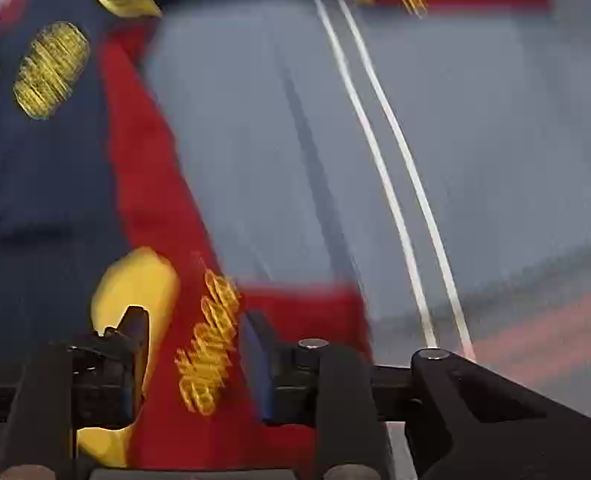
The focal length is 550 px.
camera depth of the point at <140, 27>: 39 cm
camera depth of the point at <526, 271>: 24 cm
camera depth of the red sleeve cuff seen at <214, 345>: 27 cm
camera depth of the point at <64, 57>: 40 cm
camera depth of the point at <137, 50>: 38 cm
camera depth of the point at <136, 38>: 39 cm
